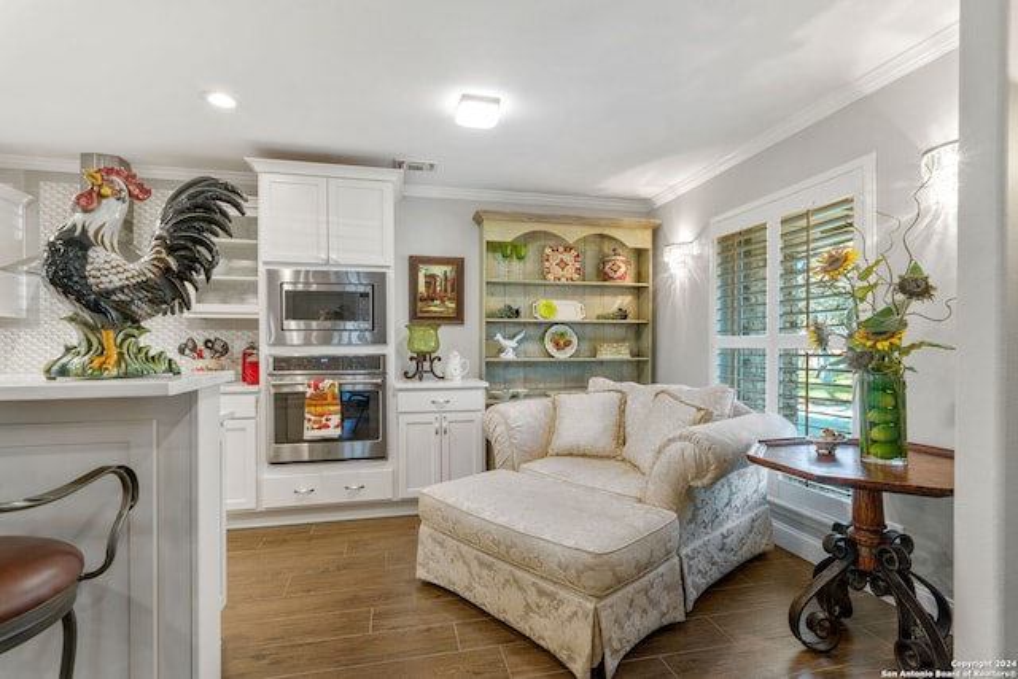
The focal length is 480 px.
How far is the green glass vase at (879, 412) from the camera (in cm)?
180.6
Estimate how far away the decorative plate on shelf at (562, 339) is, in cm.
409.8
